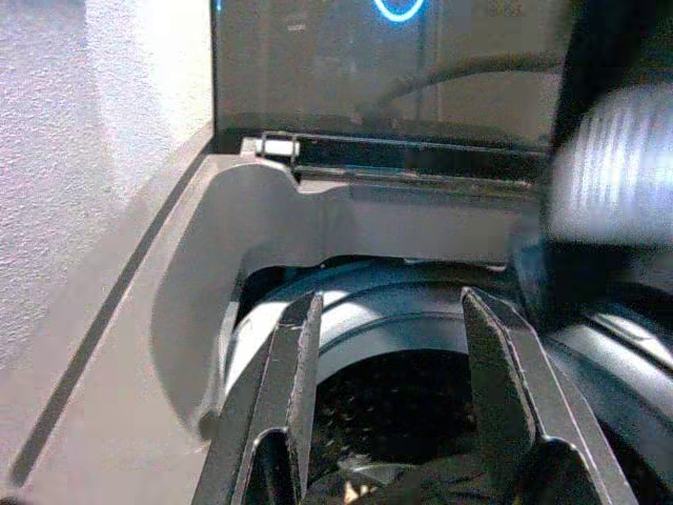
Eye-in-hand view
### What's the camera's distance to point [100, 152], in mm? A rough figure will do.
478 millimetres

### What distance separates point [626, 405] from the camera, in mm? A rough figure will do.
414 millimetres

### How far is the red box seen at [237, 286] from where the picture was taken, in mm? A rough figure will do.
This image doesn't seem to have a red box in it.

